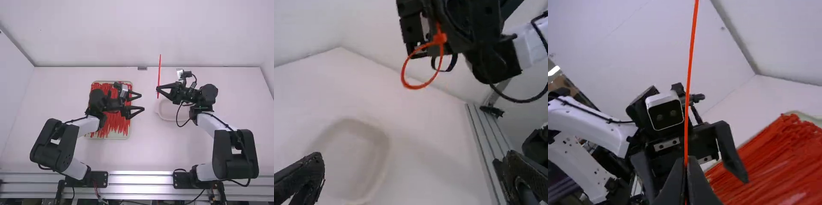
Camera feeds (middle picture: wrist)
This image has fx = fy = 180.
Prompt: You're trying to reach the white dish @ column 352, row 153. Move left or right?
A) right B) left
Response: B

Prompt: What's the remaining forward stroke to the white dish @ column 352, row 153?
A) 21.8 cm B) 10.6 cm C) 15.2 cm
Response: A

